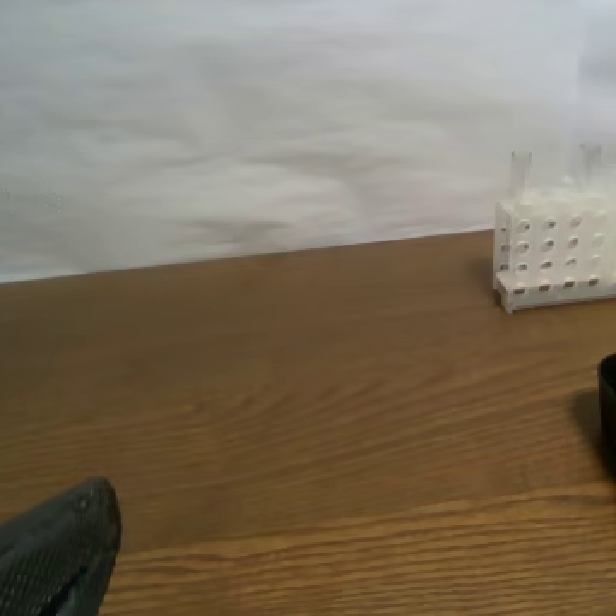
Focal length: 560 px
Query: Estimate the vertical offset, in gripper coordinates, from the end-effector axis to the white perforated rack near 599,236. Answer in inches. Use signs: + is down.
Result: 3.1
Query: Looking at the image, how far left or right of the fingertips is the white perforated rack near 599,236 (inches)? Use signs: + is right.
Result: 6.7
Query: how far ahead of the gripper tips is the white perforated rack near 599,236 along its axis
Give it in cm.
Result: 38.2
